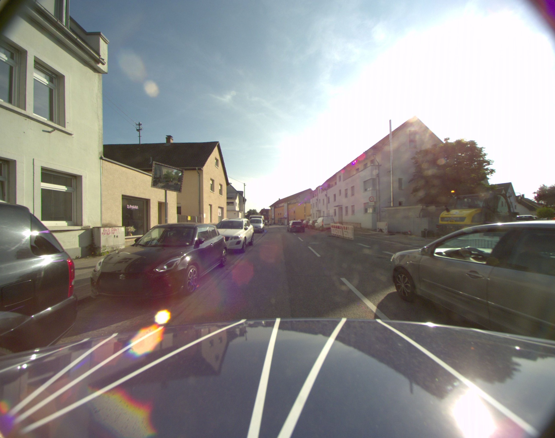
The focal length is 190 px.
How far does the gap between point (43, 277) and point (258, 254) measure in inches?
322

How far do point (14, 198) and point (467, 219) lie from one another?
52.9 feet

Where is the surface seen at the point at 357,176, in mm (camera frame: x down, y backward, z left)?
(-6059, -26600, -10801)

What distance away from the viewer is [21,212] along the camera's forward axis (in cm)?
546

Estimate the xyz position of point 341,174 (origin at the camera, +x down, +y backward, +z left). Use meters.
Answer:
(-7.79, -32.43, -10.53)

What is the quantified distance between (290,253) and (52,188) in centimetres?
986

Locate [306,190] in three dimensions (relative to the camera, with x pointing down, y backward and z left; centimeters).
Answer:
(-1112, -7153, -1029)

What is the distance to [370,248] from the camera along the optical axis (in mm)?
11318

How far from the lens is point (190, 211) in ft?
58.6

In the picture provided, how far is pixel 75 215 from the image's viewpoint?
7017 mm

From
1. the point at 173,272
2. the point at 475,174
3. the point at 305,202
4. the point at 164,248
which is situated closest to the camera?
the point at 173,272

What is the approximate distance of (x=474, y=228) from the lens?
28.5ft

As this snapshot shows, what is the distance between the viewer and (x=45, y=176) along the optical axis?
6157mm

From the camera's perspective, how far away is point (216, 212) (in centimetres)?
2115

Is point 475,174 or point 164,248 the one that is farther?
point 475,174

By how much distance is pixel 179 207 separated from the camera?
59.2 feet

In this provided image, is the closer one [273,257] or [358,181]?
[273,257]

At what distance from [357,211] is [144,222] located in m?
24.1

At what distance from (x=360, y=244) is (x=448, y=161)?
45.9 feet

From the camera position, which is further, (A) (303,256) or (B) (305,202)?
(B) (305,202)

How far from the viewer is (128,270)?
3.56 metres

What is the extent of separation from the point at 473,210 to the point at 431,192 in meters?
13.0

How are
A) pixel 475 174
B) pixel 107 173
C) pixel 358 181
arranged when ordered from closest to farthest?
pixel 107 173
pixel 475 174
pixel 358 181
